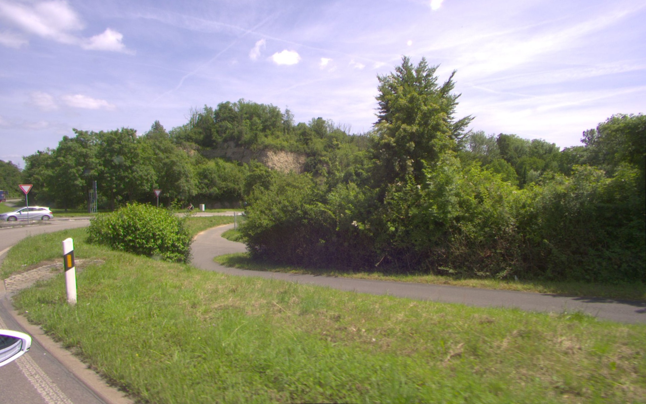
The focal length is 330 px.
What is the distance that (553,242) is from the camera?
9.27 meters

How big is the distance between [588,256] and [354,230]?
24.6ft

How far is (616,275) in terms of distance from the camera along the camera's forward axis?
8217 millimetres

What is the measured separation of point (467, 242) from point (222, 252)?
58.0ft

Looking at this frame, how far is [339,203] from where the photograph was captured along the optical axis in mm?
13928

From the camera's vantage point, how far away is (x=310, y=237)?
15234 mm

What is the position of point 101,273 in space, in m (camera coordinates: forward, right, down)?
(6.80, -4.58, 1.30)

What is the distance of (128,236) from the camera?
34.4 ft

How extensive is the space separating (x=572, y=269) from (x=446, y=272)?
156 inches

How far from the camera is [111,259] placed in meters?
8.28

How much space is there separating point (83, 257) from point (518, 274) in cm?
1211

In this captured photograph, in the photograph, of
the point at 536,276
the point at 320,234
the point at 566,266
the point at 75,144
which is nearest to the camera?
the point at 566,266

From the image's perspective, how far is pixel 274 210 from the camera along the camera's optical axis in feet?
56.7

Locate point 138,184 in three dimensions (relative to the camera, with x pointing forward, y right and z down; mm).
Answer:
(51866, -29020, -3517)

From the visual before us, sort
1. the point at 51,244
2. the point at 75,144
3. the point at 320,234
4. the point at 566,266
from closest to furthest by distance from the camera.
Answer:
the point at 566,266 → the point at 51,244 → the point at 320,234 → the point at 75,144

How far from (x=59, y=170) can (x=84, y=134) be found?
253 inches

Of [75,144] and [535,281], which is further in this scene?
[75,144]

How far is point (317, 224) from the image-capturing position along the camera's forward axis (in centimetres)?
1783

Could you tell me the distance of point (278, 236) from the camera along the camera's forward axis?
16.3 meters

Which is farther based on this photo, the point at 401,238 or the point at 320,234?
the point at 320,234

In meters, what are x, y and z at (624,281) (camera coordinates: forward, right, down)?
(8.08, 7.36, 1.73)

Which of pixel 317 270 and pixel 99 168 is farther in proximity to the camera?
pixel 99 168

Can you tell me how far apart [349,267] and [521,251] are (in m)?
6.05
